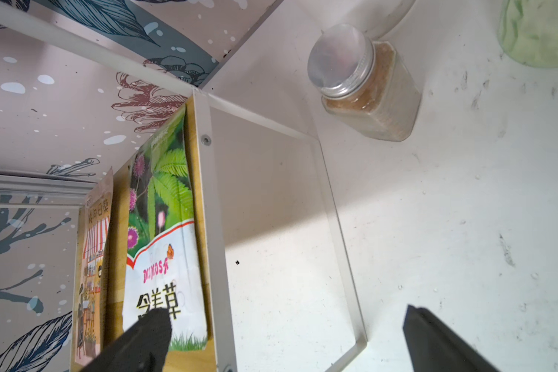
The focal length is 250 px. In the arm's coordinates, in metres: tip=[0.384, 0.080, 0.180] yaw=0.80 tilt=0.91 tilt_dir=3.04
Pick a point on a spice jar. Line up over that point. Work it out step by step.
Spice jar: at (364, 81)
Going straight down, the gripper lands at: (406, 271)
Gap right in the picture: about 0.012 m (as if seen from straight overhead; perspective puts the point's pixel left of the landing spot)
Gap up in the picture: about 0.119 m
Picture right, in the arm's axes = (cos(yaw), sin(yaw)) = (cos(0.80), sin(0.80)) = (0.697, 0.717)
Picture up, in the arm's axes = (-sin(yaw), cos(yaw)) = (-0.717, 0.697)
Move = gap right * picture right + gap up * picture up = 0.012 * (0.697, 0.717) + 0.119 * (-0.717, 0.697) = (-0.077, 0.092) m
Goal = tip + move = (0.384, 0.080) + (-0.077, 0.092) = (0.307, 0.172) m
Distance to move = sqrt((-0.077)^2 + 0.092^2) = 0.120 m
Lined up already (within 0.02 m)? 0.120 >= 0.02, so no
